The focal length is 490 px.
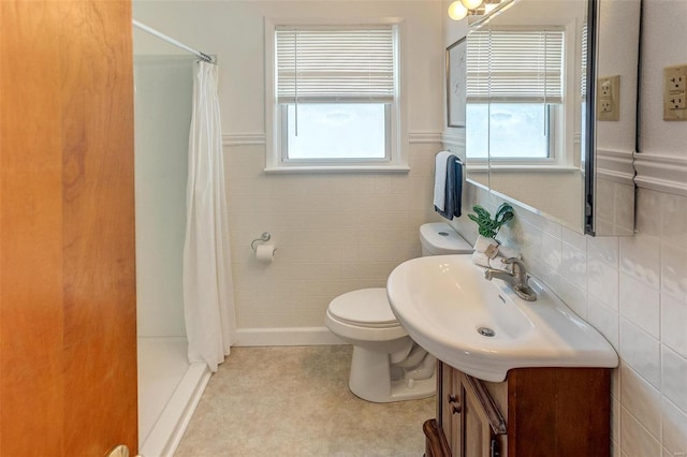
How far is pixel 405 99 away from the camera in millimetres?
2955

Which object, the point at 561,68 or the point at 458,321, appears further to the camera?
the point at 458,321

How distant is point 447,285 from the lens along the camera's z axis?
69.7 inches

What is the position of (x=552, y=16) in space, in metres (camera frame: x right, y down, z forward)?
(0.56, -0.57, 1.33)

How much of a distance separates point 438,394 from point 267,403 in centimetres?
96

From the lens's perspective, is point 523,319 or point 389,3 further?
point 389,3

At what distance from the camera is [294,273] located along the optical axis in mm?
3088

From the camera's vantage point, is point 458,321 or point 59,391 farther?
point 458,321

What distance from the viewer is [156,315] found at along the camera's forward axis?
305cm

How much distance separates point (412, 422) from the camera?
7.42 ft

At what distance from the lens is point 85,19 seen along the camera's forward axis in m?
0.61

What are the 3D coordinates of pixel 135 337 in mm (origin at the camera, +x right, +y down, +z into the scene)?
(-335, 176, 798)

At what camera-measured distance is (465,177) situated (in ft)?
7.56

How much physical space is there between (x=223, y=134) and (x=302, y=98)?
1.70 feet

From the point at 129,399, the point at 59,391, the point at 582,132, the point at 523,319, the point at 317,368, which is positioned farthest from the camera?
the point at 317,368

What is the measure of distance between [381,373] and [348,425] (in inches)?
11.9

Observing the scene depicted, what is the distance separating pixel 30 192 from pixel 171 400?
2.07 m

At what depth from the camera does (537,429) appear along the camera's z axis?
113 centimetres

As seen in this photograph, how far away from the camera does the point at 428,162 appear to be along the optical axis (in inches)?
118

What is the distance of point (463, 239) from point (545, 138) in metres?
1.18

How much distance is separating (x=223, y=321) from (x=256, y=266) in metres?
0.39

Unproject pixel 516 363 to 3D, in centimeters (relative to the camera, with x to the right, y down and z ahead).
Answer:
(39, 30, 110)

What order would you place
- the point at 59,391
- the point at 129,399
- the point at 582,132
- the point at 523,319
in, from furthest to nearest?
the point at 523,319 > the point at 582,132 > the point at 129,399 > the point at 59,391
